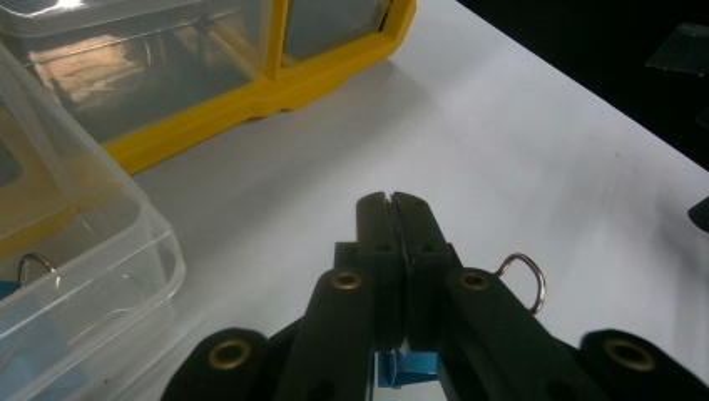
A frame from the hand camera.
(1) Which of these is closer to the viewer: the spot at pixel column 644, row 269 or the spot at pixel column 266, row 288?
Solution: The spot at pixel column 266, row 288.
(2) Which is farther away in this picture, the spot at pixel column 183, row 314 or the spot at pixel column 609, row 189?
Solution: The spot at pixel column 609, row 189.
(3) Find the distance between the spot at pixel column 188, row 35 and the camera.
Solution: Roughly 16.9 cm.
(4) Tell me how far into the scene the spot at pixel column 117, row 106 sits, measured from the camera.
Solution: Roughly 16.1 cm.
